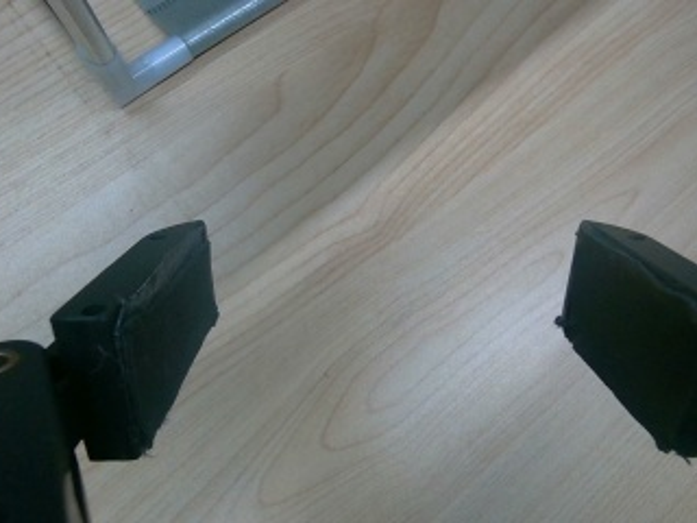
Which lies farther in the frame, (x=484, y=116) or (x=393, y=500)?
(x=484, y=116)

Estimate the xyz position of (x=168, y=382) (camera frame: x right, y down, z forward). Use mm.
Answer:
(-32, 22, 86)

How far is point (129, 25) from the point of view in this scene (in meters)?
0.195

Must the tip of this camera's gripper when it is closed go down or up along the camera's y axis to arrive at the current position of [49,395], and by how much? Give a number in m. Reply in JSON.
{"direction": "down", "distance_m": 0.023}

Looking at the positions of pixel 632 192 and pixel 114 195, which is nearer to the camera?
pixel 114 195

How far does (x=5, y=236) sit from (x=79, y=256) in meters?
0.027

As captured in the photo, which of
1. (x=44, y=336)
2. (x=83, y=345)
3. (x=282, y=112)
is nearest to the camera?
(x=83, y=345)

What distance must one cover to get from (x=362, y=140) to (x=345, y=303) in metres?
0.069

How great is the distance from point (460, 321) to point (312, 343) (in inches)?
2.34

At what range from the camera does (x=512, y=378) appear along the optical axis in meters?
0.187

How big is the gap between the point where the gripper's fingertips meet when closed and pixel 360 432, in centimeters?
9.8

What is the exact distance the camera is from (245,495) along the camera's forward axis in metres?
0.169

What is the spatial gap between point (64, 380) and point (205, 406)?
107mm

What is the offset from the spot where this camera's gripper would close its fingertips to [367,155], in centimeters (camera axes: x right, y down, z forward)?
(0.1, -3.9, 8.9)

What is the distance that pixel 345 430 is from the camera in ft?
0.580

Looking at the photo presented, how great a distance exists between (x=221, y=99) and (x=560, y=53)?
0.509 feet

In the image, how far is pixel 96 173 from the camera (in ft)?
0.603

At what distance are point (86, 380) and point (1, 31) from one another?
188 millimetres

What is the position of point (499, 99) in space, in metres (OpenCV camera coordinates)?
(0.067, -0.072, 0.208)

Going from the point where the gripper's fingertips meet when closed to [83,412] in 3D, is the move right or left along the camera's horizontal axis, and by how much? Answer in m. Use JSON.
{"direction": "left", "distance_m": 0.048}

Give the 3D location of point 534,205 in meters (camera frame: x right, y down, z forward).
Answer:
(0.080, -0.024, 0.201)

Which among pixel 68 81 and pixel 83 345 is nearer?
pixel 83 345

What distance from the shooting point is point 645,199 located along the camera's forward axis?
0.207 m

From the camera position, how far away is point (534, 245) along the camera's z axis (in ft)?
0.648

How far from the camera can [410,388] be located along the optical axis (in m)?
0.182

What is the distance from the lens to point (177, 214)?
184mm

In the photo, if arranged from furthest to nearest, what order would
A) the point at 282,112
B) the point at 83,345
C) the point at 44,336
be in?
1. the point at 282,112
2. the point at 44,336
3. the point at 83,345
